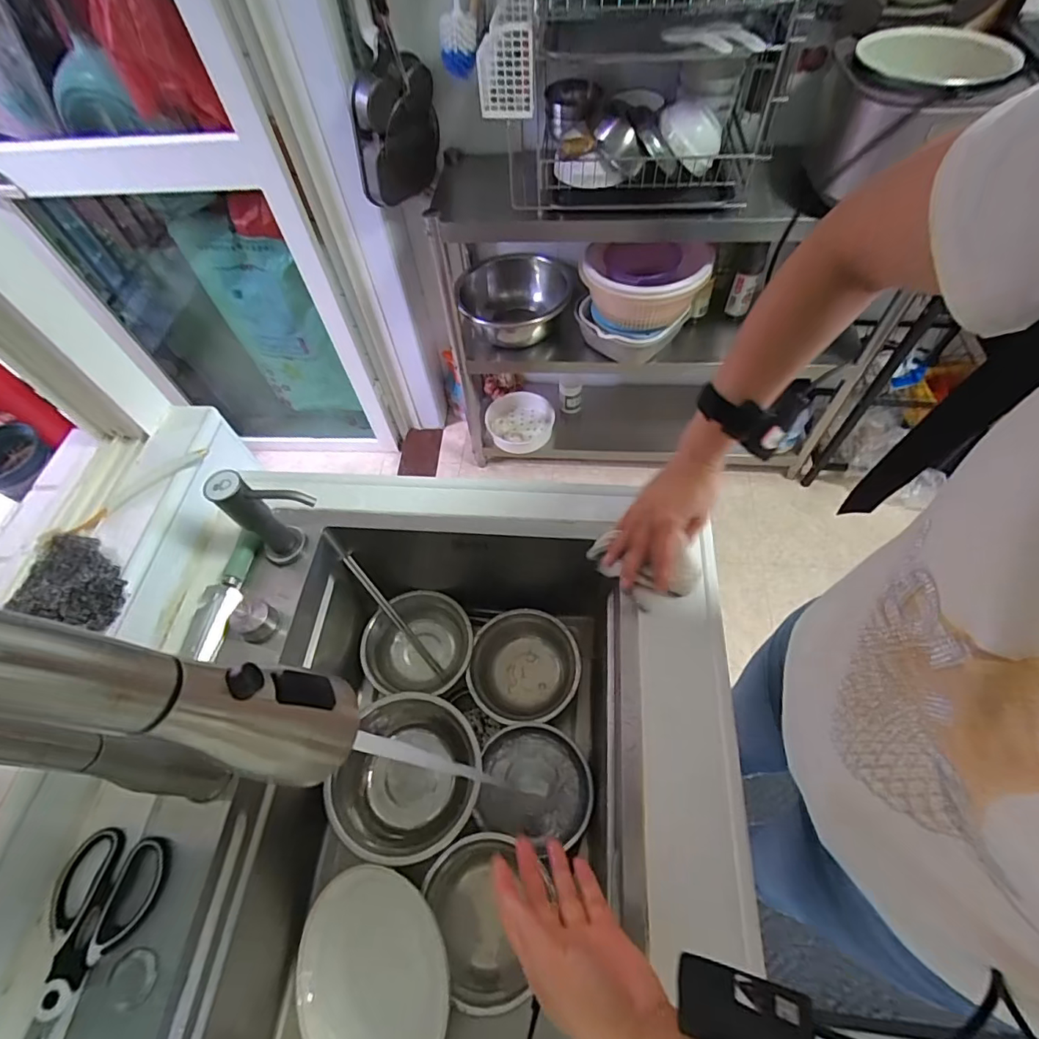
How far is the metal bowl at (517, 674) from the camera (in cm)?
72.2
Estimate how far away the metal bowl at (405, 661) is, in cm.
76.2
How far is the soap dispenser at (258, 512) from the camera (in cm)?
55.3
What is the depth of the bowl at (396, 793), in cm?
67.0
